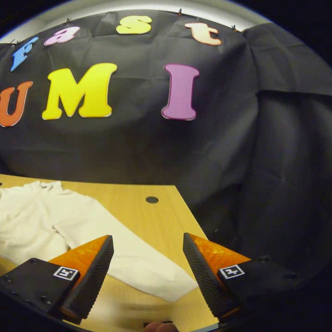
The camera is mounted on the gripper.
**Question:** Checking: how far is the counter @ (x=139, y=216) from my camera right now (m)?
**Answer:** Its depth is about 0.47 m.

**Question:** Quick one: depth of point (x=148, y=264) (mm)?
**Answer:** Around 272 mm.

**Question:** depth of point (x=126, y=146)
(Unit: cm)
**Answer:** 63 cm.

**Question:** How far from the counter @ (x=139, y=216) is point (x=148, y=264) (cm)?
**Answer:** 21 cm or so.

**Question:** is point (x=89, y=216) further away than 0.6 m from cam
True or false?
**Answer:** False.

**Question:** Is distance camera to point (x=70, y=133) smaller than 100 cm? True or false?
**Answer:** True.

